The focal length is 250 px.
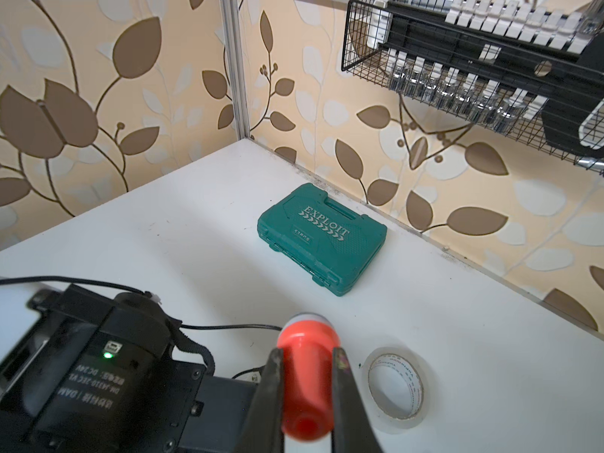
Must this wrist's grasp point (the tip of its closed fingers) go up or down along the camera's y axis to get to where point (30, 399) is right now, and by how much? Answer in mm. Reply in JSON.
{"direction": "down", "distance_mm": 28}

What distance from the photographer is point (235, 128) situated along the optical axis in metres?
0.959

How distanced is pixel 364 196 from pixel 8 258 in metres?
0.826

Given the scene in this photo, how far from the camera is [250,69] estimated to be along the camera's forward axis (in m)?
0.795

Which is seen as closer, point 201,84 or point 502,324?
point 502,324

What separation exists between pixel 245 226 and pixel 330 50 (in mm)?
442

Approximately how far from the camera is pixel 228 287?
20.09 inches

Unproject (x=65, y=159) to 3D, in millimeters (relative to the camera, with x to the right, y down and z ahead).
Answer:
(-572, -151, 622)

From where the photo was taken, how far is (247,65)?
0.794 m

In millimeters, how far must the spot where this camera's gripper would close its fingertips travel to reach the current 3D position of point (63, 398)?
131

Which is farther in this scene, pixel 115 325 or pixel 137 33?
pixel 137 33

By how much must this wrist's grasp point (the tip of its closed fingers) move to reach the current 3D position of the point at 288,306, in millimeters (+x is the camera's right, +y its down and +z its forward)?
(-27, 93, 392)

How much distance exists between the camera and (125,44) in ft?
1.974

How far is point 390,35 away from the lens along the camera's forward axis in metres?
0.346

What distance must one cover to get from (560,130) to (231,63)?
0.834m

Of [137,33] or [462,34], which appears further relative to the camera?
[137,33]

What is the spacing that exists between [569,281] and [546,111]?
1.348 ft

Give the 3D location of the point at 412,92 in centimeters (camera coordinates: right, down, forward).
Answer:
(15.8, -18.0, 35.7)

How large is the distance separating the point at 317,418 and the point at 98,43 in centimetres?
79.9

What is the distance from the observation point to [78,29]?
0.534 m

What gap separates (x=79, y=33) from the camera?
538 mm

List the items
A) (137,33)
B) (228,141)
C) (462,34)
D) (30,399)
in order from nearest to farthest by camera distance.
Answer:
(30,399) < (462,34) < (137,33) < (228,141)

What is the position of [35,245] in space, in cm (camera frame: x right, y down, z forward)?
(-57.8, 3.7, 56.3)

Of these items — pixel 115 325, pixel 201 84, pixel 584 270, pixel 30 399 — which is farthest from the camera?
pixel 201 84

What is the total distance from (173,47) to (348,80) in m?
0.480

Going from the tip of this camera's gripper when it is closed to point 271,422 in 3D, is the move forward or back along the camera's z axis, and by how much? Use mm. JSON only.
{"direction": "back", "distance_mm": 35}

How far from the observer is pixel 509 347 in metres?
0.451
